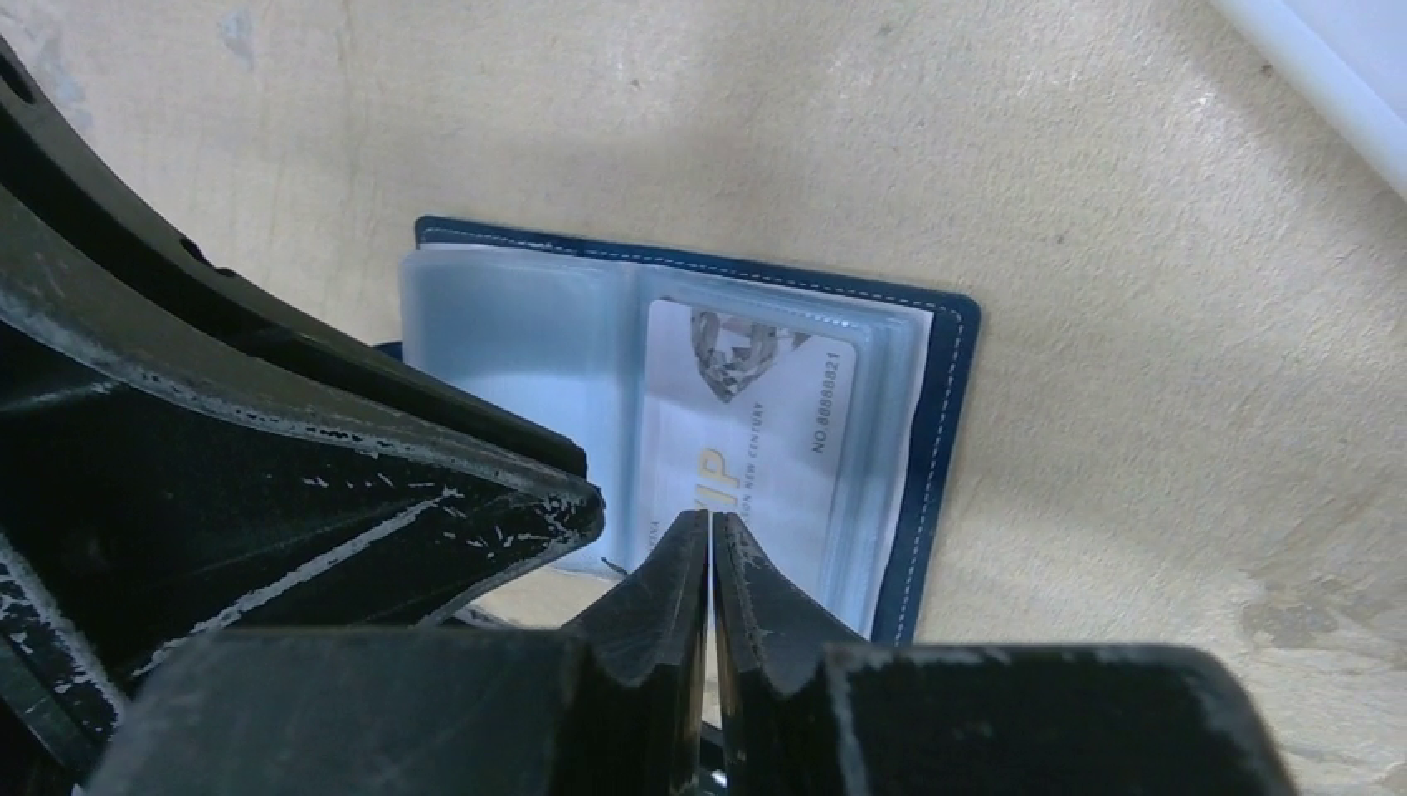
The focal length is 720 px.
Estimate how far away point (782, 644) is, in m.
0.08
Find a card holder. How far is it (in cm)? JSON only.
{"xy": [540, 314], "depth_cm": 19.2}
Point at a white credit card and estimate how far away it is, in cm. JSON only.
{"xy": [749, 380], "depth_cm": 17.4}
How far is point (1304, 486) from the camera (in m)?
0.14
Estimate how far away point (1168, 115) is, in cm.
13.2
